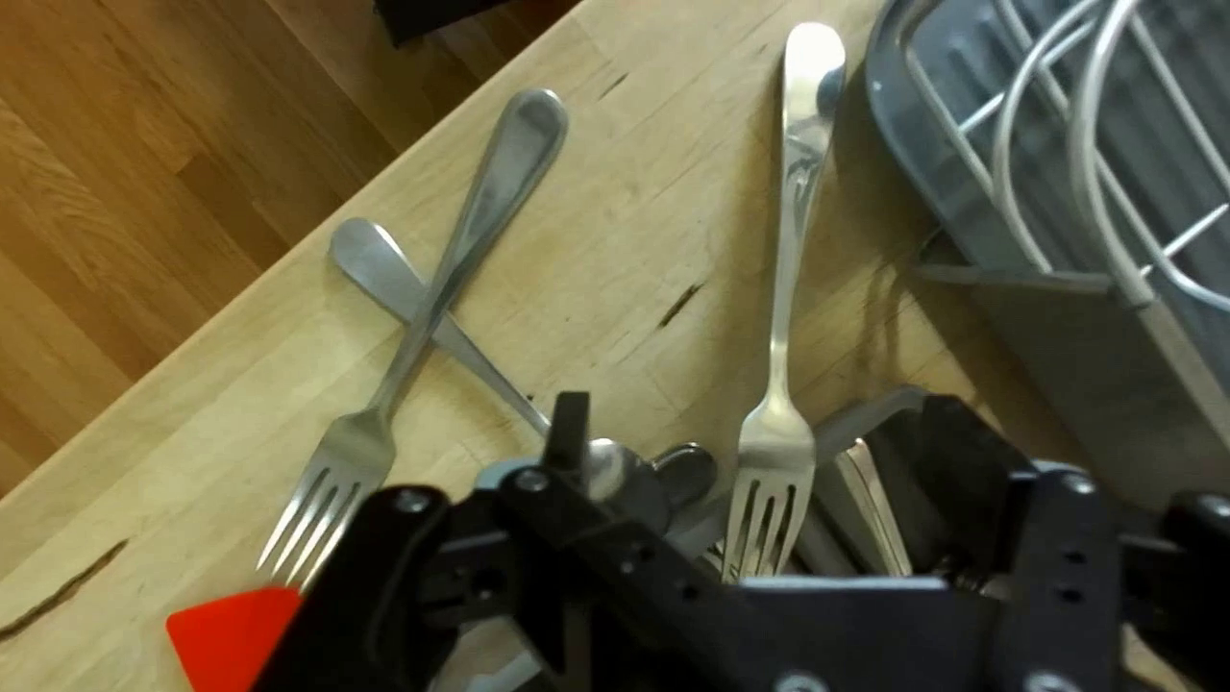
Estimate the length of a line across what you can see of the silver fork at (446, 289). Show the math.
Physical size ≈ 20.7 cm
Opposite edges: (284, 580), (554, 96)
Size in pixels = √((554 − 284)² + (580 − 96)²) = 554 px
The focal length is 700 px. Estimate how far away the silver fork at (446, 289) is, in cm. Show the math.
Depth = focal length × physical size / size in pixels = 700 × 20.7 / 554 = 26.2 cm
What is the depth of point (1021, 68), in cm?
17.3
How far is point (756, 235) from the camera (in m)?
0.260
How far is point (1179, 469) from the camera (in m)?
0.180
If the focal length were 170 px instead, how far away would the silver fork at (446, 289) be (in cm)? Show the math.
Depth = focal length × physical size / size in pixels = 170 × 20.7 / 554 = 6.4 cm
